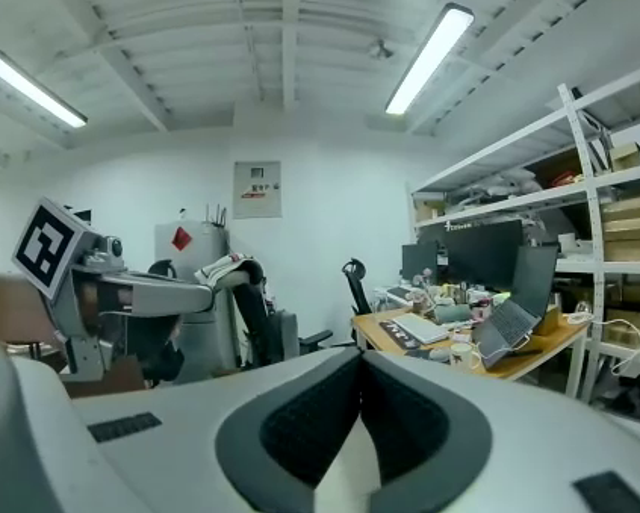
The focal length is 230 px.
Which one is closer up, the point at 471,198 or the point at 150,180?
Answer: point at 471,198
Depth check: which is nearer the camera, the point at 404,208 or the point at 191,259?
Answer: point at 191,259
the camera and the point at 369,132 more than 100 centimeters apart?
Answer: Yep.
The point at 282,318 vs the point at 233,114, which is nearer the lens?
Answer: point at 282,318
